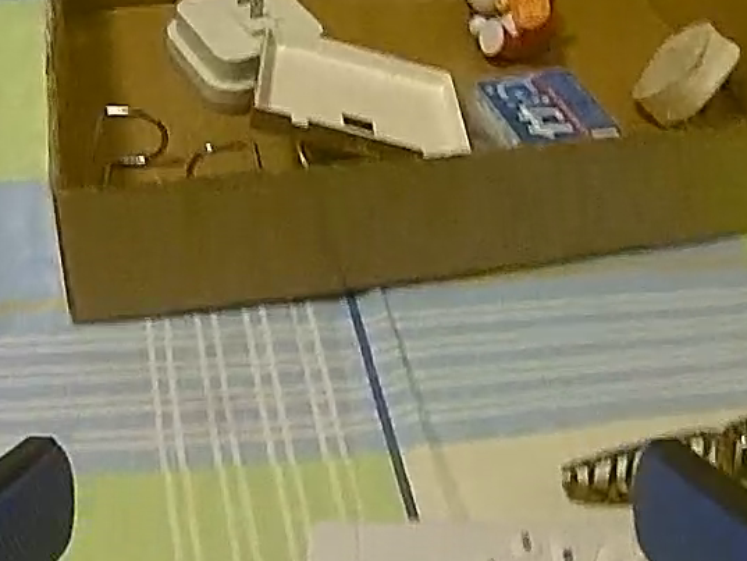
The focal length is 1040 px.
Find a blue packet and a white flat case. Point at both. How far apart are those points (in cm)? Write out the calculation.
Blue packet: at (545, 107), depth ≈ 43.2 cm
White flat case: at (365, 100), depth ≈ 42.4 cm
Difference in the image plane ≈ 7.6 cm
Depth difference = 43.2 − 42.4 = 0.8 cm
Distance = √(difference in the image plane² + depth difference²) = √(7.6² + 0.8²) = 7.6 cm
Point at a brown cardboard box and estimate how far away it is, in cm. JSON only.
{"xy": [469, 237], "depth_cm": 38.5}
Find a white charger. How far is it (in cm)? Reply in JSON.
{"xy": [219, 28], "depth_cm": 46.1}
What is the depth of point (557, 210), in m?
0.387
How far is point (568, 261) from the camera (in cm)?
41.2
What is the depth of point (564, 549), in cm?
29.7
